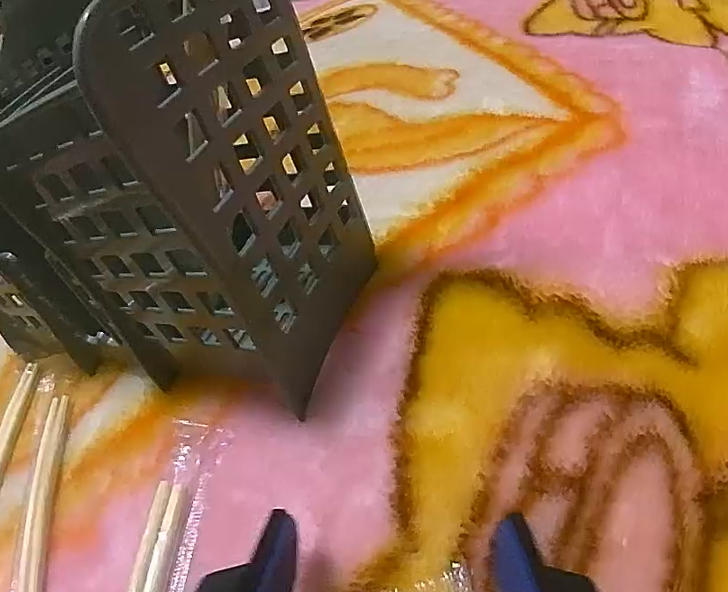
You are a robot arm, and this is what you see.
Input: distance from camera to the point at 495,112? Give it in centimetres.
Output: Maybe 24.4 centimetres.
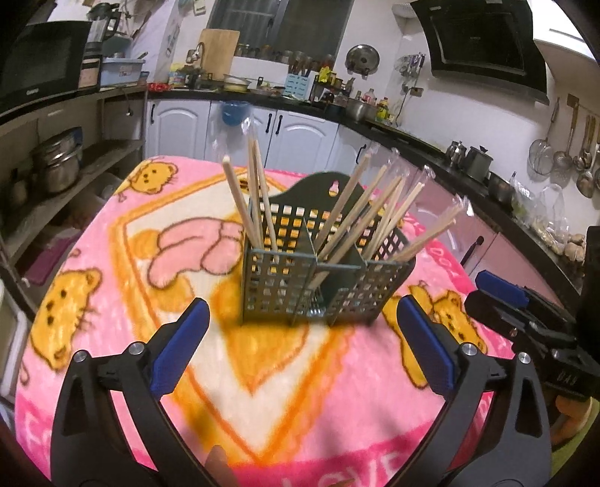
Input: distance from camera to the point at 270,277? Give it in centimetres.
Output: Maybe 20.8 centimetres.
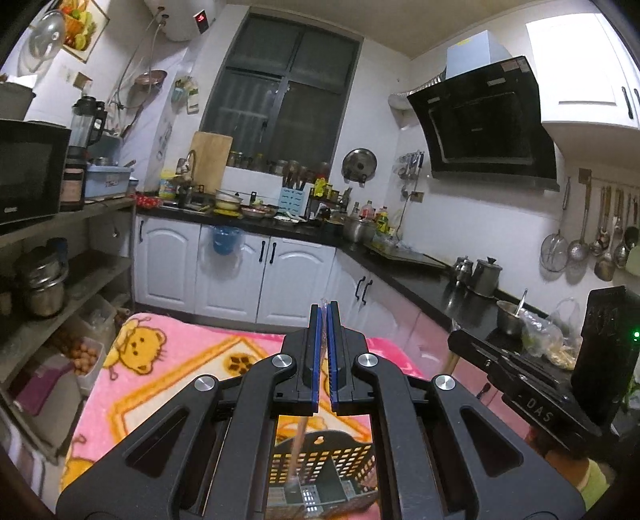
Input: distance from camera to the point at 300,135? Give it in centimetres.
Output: Maybe 187.7 centimetres.
